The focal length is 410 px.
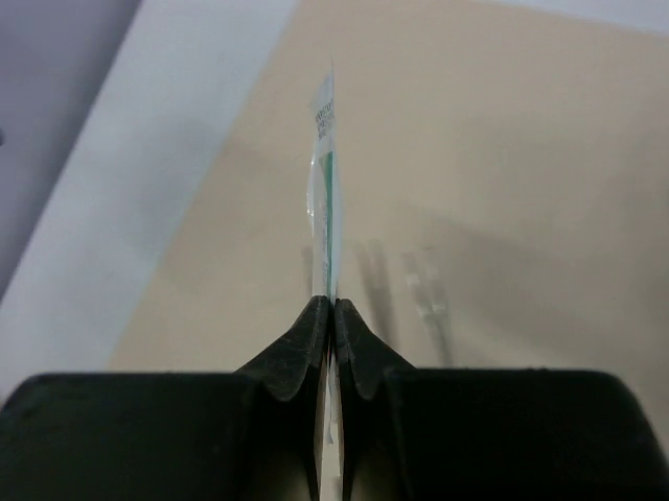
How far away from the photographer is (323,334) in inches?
4.30

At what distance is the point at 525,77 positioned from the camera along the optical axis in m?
0.286

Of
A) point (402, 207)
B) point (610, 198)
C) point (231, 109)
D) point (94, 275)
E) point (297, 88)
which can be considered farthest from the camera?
point (94, 275)

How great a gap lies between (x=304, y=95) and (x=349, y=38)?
6.4 cm

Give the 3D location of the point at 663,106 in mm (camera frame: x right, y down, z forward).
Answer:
(198, -85, 244)

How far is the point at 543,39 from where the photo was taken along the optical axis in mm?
286

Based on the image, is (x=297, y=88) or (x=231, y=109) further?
(x=231, y=109)

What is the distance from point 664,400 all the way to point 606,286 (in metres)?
0.065

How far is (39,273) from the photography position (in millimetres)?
554

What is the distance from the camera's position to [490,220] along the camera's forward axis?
27.9 centimetres

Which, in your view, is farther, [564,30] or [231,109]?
[231,109]

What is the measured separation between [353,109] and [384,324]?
0.183 m

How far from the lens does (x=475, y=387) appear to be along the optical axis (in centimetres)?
3.3

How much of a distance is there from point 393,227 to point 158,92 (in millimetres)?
362

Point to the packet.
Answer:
(326,188)

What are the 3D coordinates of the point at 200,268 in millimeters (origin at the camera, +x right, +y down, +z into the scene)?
(-130, 19, 403)

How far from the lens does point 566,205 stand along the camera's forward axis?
259 mm

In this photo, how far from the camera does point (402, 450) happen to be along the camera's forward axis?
0.031 meters
